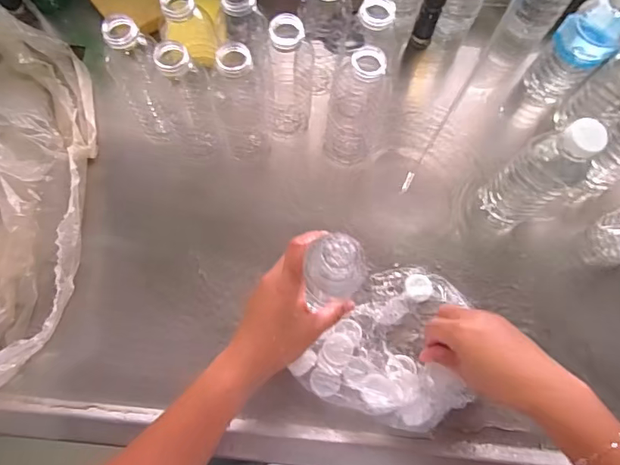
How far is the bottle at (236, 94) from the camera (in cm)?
50.3
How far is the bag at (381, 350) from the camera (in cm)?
48.3
